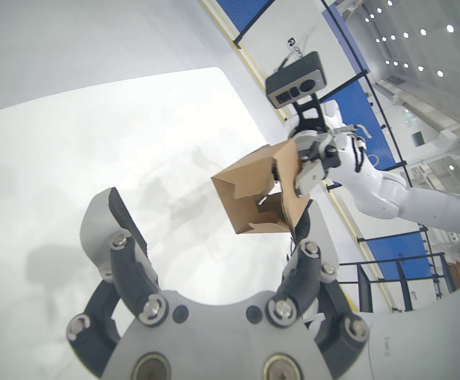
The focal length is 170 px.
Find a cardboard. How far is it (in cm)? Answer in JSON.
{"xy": [242, 185], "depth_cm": 17.8}
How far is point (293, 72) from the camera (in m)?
0.19
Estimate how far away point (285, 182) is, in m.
0.16
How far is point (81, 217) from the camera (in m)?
0.21
